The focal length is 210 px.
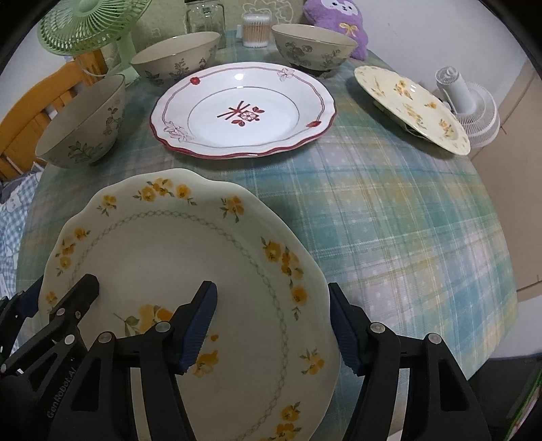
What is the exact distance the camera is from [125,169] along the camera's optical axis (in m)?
0.165

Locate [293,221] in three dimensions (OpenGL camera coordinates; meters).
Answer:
(0.017, 0.008, -0.151)

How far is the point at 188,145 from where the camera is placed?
135 mm

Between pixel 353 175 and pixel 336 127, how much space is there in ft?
0.220

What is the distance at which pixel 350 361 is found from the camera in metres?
0.068

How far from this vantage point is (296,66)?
0.232m

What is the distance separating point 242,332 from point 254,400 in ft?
0.147

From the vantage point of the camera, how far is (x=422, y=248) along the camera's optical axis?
14.7cm

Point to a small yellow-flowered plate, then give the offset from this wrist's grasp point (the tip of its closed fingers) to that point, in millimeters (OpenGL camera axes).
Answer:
(411, 107), offset (227, 238, -104)

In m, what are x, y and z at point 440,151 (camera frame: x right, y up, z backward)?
(0.240, 0.114, -0.205)

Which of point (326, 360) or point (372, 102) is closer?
point (326, 360)

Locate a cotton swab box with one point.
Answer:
[256,30]

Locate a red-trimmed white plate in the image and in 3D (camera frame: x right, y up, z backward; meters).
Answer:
(242, 110), at (-0.028, 0.126, -0.190)

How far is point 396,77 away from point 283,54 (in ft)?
0.656

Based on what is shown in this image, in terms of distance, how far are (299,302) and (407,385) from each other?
0.410 ft

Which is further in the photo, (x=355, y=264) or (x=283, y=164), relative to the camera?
(x=283, y=164)

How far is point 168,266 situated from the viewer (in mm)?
124

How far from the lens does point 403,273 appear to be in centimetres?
13.9

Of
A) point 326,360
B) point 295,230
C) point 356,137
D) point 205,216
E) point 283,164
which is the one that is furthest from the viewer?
point 356,137

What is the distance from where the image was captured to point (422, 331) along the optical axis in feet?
0.394

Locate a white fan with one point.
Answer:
(471,105)
